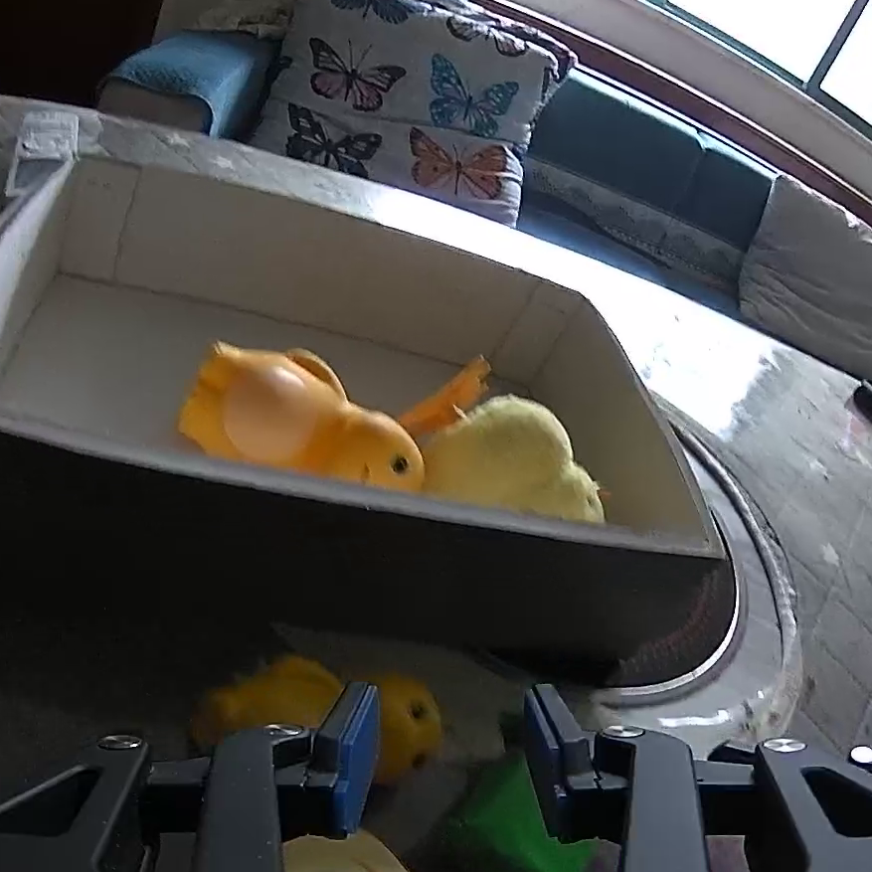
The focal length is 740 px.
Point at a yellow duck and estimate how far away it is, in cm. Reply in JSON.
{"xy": [256, 408], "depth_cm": 25.0}
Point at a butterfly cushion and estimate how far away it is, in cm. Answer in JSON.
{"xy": [394, 88], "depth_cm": 140.0}
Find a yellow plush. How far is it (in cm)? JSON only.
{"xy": [509, 452], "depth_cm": 28.2}
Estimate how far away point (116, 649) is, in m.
0.22
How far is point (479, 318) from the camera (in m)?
0.38
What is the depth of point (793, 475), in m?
0.50
